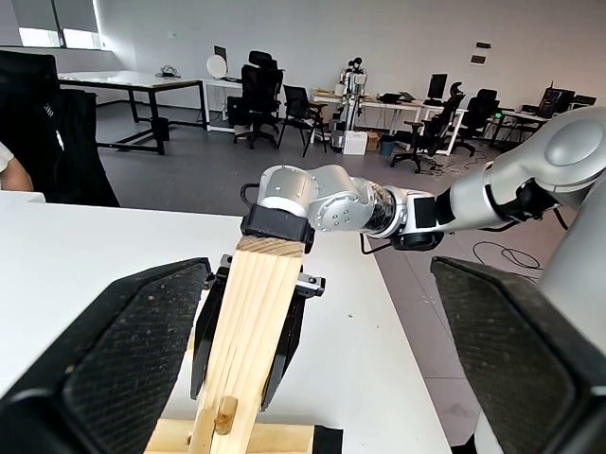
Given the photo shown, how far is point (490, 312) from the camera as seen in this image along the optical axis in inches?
2.70

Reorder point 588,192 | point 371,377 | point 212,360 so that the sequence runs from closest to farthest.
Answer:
point 212,360 → point 588,192 → point 371,377

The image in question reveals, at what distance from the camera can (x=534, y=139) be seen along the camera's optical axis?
283 mm

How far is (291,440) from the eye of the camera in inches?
10.58

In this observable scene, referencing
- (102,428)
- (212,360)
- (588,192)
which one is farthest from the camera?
(588,192)

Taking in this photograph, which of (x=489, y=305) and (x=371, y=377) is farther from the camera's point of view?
(x=371, y=377)

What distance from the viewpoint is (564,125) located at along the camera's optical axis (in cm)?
26.1

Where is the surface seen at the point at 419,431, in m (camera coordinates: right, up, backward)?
(0.117, -0.201, -0.312)

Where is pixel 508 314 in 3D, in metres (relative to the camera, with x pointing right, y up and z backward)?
(0.043, -0.015, -0.063)

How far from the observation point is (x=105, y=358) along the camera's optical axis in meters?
0.054

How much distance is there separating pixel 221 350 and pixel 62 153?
131.5cm

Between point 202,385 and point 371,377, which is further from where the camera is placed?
point 371,377

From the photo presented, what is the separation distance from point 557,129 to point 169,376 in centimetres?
35.7

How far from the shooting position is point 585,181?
9.77 inches

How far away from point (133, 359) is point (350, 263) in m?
0.515

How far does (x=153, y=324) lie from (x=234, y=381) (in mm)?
121

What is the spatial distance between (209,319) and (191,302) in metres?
0.107

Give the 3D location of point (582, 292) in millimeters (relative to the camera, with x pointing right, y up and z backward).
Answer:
(241, -41, -254)

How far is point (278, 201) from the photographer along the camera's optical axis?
24.9cm

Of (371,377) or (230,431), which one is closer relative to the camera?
(230,431)

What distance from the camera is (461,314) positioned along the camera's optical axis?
8.2cm

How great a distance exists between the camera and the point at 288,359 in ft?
0.608

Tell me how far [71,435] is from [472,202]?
0.363m
